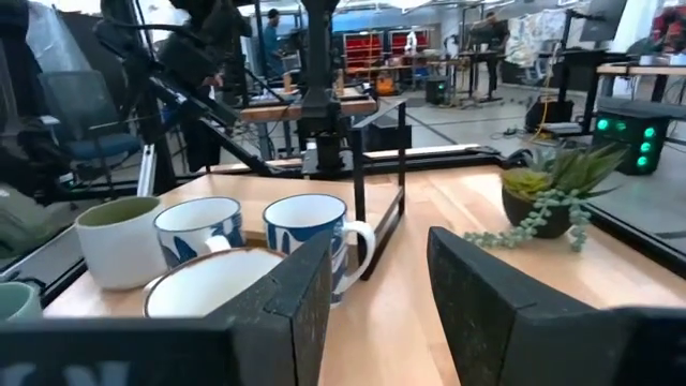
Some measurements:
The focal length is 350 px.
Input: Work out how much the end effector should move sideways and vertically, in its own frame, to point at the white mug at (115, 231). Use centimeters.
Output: left by 26.6, then down by 12.1
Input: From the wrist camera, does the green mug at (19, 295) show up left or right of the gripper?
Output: left
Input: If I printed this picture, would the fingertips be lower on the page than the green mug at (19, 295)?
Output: no
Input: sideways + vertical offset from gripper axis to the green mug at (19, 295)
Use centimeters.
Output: left by 25.9, then down by 11.2
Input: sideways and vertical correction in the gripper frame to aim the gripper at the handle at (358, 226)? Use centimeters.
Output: right by 0.5, then down by 9.1
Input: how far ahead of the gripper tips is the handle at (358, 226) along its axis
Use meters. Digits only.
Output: 0.201
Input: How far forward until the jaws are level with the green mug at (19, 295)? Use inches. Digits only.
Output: 4.9
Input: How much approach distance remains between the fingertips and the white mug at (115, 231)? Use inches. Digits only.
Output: 9.8
